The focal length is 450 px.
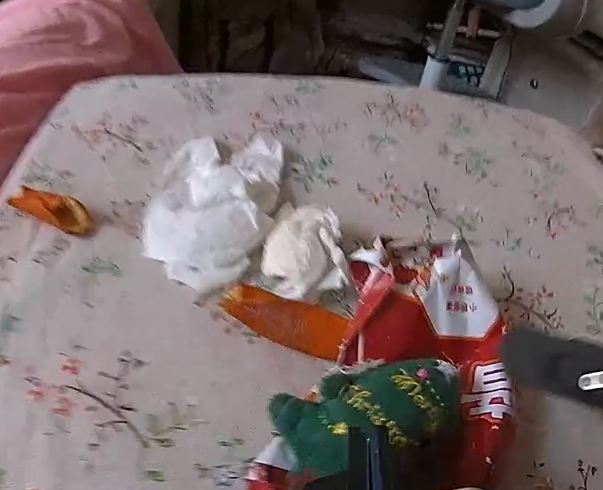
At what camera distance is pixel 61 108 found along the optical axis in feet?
1.047

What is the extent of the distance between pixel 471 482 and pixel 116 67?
467mm

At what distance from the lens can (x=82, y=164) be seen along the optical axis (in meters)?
0.270

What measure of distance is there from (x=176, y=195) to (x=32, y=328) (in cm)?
10.6

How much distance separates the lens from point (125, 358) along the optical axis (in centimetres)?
17.9

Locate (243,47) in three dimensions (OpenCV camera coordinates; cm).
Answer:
(-17.7, -57.3, 119.3)

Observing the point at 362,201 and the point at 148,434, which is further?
the point at 362,201

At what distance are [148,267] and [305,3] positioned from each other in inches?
54.03

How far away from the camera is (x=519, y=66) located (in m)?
1.006

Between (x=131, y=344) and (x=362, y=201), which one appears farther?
(x=362, y=201)

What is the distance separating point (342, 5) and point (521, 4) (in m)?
0.796

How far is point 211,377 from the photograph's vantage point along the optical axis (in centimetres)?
17.8

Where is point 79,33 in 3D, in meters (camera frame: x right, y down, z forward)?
(-0.245, -0.240, 0.406)

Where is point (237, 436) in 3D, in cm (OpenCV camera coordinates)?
(-2.6, 7.2, 16.0)

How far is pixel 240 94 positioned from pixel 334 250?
7.49 inches

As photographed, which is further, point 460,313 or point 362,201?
point 362,201

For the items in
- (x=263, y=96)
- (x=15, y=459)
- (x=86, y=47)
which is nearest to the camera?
(x=15, y=459)

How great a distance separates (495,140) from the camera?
0.352 metres

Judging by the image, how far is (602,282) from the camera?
0.808ft

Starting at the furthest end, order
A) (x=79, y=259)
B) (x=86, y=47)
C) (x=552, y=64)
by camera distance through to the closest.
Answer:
1. (x=552, y=64)
2. (x=86, y=47)
3. (x=79, y=259)

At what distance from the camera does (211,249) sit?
216 millimetres

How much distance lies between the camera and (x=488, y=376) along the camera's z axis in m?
0.162

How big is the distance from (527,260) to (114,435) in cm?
24.5
